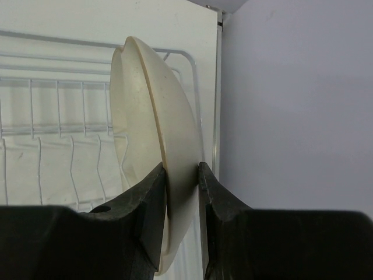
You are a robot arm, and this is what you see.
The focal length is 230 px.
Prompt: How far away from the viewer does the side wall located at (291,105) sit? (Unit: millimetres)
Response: The side wall located at (291,105) sits about 328 millimetres away.

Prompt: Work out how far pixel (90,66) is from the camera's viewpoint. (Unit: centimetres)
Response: About 32.8 centimetres from the camera.

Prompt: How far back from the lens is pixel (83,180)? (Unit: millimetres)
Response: 319 millimetres.

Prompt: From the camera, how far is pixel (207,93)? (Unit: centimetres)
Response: That's 42.3 centimetres.

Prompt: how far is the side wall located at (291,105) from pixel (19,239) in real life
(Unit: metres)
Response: I'd say 0.347 metres.

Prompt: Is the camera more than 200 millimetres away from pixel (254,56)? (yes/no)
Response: yes

